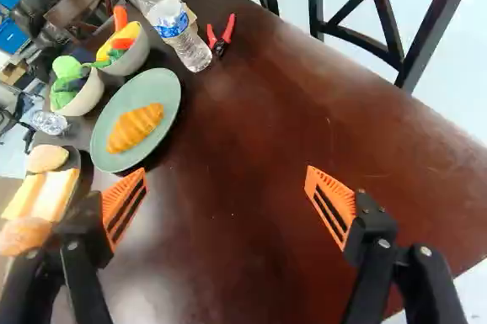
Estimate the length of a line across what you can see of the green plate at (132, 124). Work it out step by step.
Real size ≈ 24.9 cm
Edge pixels: (98, 168), (173, 72)
Size in the image = √((173 - 98)² + (168 - 72)²) = 122 px
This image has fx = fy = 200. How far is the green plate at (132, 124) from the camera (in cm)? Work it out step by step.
Distance from the camera = focal length · real size / size in the image = 200 · 24.9 / 122 = 40.8 cm
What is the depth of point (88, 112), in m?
0.56
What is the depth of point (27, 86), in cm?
305.2
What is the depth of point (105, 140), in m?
0.45
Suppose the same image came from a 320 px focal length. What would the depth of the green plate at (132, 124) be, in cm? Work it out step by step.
Distance from the camera = focal length · real size / size in the image = 320 · 24.9 / 122 = 65.3 cm
